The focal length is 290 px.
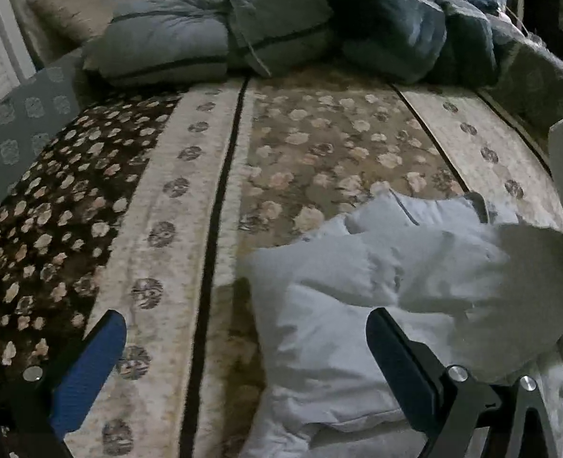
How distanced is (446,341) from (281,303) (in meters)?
0.166

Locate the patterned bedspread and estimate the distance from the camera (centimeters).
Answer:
(173, 212), 45.6 centimeters

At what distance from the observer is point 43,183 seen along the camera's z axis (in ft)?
1.813

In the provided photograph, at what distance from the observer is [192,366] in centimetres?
29.7

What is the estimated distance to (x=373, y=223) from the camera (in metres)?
0.356

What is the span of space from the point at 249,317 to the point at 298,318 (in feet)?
0.311

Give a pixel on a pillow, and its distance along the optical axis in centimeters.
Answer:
[73,8], 82.1 centimeters

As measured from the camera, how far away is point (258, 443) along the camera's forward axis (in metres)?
0.189

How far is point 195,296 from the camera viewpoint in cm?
35.9

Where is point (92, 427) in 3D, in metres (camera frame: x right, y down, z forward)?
(-0.213, 0.236, 0.232)

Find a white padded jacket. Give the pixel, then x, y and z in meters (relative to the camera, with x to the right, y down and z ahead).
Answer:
(363, 307), at (0.082, 0.076, 0.275)

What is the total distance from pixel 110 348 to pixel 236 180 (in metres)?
0.428

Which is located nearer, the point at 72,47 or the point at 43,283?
the point at 43,283

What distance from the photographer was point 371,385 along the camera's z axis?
202mm

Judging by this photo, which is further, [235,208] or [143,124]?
[143,124]

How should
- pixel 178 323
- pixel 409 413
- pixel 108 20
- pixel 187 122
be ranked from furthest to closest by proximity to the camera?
pixel 108 20
pixel 187 122
pixel 178 323
pixel 409 413

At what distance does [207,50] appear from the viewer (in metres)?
0.737

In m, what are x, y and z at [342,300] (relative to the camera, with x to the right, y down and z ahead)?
(0.061, 0.069, 0.277)

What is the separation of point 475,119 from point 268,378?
0.757 metres

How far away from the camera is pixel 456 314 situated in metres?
0.237
